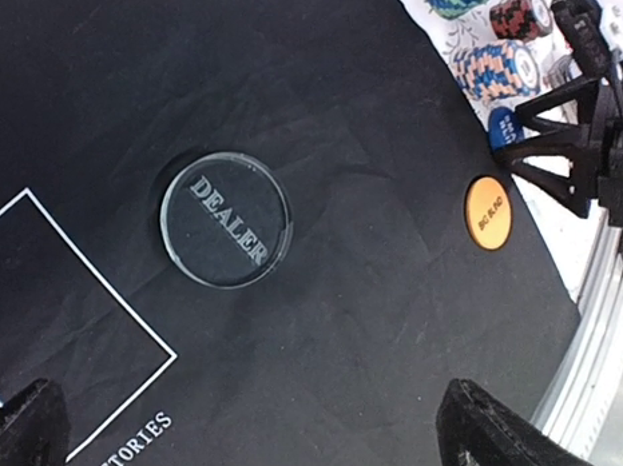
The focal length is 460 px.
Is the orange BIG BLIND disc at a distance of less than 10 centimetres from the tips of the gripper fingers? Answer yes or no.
no
